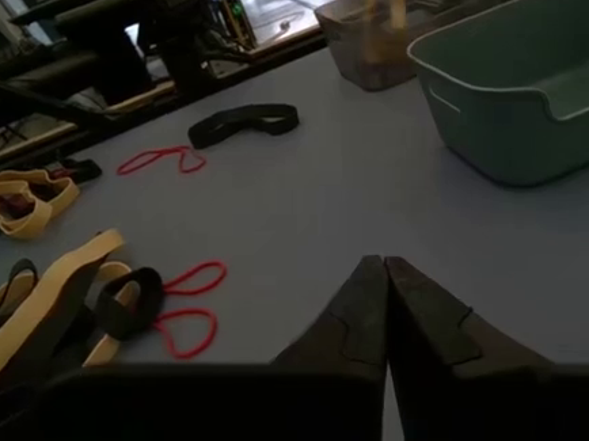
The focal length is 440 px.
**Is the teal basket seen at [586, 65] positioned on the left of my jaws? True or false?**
False

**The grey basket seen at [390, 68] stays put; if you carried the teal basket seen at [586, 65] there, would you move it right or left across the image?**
left

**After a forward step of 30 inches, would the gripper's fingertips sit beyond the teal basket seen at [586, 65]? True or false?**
True

